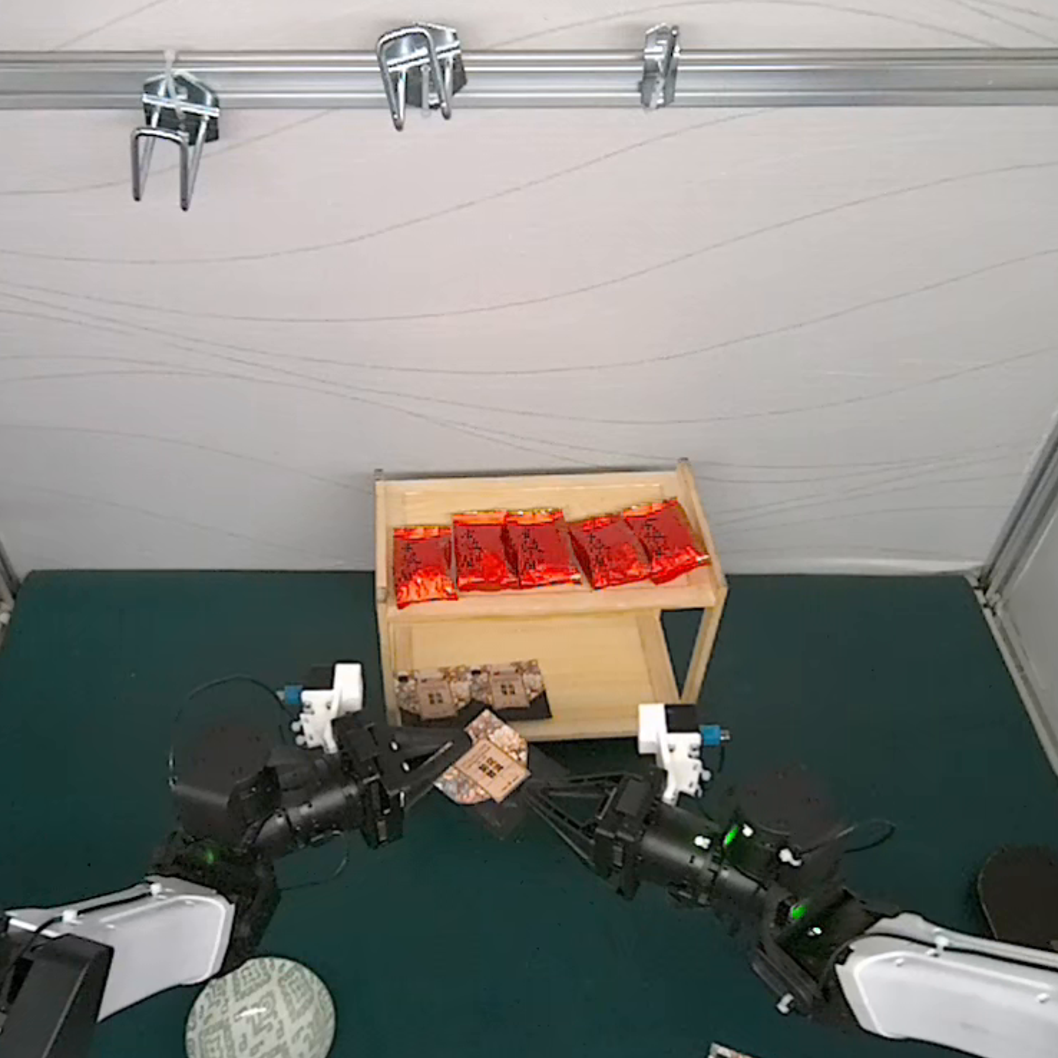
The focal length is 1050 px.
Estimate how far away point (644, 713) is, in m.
0.804
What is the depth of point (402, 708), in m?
1.090
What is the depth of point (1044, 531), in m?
1.189
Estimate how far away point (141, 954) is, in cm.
58.1
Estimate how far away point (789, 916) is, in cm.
66.8
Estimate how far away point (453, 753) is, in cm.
81.0
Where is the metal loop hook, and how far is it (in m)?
(430, 55), 0.776 m
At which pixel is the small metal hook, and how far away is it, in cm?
(657, 83), 79.3 cm
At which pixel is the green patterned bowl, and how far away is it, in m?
(260, 1028), 0.887 m
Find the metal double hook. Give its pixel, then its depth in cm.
(178, 105), 79.9 cm
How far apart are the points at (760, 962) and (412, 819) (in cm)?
26.9
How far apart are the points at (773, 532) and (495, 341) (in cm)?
40.5
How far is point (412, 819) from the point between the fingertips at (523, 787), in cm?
8.8
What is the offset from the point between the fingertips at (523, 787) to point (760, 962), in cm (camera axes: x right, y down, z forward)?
14.9, 10.3, -10.6
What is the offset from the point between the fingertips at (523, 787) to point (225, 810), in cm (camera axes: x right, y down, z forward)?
-19.9, 0.2, -12.0
